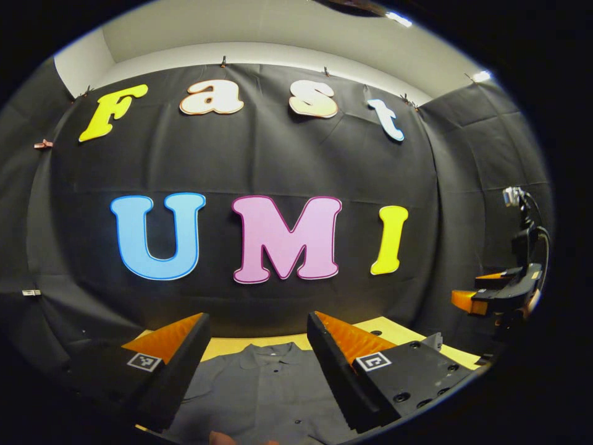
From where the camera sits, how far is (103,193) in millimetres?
424

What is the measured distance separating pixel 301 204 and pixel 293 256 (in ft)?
0.616

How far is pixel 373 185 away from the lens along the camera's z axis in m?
0.691

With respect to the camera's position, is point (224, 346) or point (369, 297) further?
point (369, 297)

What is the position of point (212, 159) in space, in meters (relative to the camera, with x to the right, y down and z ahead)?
(-0.259, -0.232, 0.555)

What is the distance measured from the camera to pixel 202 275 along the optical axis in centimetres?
55.4

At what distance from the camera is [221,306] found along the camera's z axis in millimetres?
582

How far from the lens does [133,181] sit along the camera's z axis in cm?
46.8

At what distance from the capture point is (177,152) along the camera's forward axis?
520 mm

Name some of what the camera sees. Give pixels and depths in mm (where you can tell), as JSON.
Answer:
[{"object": "dark grey button-up shirt", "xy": [259, 389]}, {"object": "yellow wooden table", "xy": [395, 330], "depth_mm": 651}]

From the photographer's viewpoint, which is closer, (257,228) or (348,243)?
(257,228)

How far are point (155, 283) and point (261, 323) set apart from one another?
41.5cm

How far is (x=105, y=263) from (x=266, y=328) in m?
0.668

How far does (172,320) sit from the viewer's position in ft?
1.816

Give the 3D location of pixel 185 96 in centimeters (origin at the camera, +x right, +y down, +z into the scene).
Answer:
(-39.1, -56.4, 52.5)

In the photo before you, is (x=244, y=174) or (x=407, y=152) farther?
(x=407, y=152)

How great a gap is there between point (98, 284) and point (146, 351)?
0.774 meters

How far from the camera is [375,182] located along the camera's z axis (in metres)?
0.693
